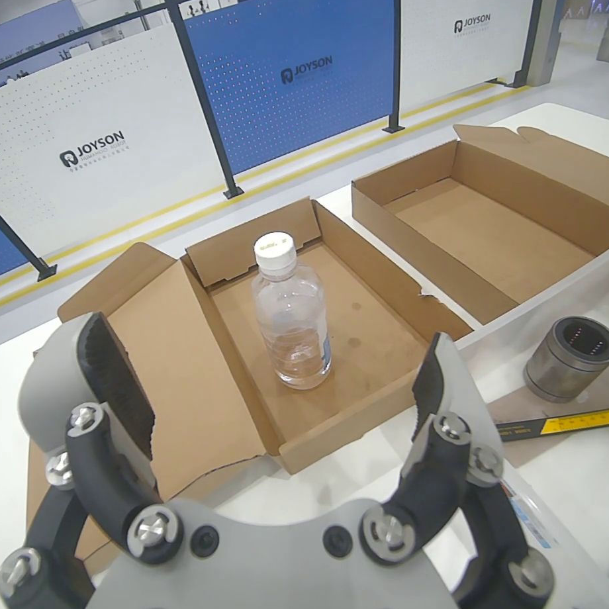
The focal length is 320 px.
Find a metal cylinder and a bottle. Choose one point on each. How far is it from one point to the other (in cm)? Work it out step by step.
Metal cylinder: at (549, 368), depth ≈ 27.2 cm
Bottle: at (287, 290), depth ≈ 25.1 cm
Offset across the image ≈ 24.5 cm
Depth offset = 27.2 - 25.1 = 2.1 cm
Distance = √(offset across the image² + depth offset²) = √(24.5² + 2.1²) = 24.6 cm
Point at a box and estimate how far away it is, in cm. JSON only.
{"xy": [185, 322], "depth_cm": 37.4}
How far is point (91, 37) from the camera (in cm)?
172.9
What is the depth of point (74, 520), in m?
0.077
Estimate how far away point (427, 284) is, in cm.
41.7
